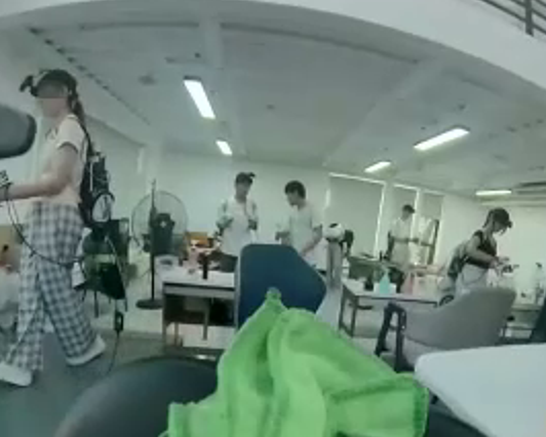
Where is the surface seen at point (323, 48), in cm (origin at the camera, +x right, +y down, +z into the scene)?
(42.4, -158.3, 276.2)

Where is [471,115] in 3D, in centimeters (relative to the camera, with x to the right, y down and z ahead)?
(237.1, -136.5, 338.4)

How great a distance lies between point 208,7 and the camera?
6.698ft

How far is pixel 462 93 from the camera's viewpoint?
2.923 metres

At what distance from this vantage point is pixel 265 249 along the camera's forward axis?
1.236 m

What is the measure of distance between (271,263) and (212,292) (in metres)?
0.812

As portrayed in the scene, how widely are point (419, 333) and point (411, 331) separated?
0.112ft

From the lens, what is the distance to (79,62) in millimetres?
3356

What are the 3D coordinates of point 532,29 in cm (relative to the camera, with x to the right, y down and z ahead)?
(224.4, -186.9, 213.7)

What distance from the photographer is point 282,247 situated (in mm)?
1294

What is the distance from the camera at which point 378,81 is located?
124.74 inches

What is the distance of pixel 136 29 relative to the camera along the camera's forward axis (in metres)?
2.697

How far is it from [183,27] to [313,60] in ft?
4.062

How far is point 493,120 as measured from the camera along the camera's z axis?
129.63 inches

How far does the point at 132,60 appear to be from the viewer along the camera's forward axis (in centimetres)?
334.3
